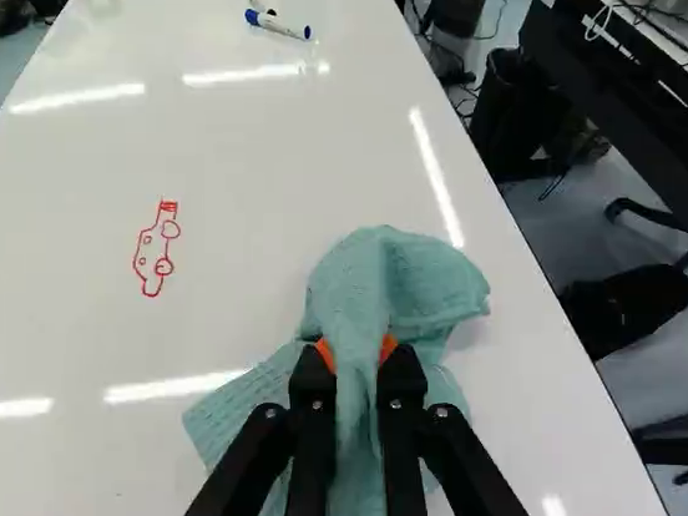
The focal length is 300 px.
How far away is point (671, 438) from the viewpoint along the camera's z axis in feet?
2.04

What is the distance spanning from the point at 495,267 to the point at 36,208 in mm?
459

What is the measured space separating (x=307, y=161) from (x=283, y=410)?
278 millimetres

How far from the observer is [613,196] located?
1305 mm

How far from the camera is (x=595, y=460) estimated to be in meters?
0.18

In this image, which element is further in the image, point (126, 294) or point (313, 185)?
point (313, 185)

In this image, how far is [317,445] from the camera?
0.10 metres

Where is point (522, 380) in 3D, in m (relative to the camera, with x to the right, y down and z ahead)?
(0.134, 0.092, 0.209)

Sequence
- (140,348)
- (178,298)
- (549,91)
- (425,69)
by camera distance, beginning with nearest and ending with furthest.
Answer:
(140,348), (178,298), (425,69), (549,91)

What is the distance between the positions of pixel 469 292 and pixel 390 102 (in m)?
0.29

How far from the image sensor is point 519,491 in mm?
172

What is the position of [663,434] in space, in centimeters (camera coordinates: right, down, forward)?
(82.8, 45.3, 67.6)

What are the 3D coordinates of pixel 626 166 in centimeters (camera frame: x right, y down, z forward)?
(134.9, -43.8, 139.7)

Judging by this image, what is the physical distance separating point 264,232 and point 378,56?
1.094 ft

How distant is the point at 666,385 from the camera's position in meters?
0.88

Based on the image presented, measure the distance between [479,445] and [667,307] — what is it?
113.5 cm

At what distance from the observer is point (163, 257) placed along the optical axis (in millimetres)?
280

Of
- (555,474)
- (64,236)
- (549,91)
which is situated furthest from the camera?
(549,91)

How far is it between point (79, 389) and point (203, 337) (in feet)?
0.31

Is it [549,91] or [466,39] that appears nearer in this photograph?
[549,91]

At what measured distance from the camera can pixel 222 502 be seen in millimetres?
85

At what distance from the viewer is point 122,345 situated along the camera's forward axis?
23.6 cm

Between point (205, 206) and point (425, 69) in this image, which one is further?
point (425, 69)
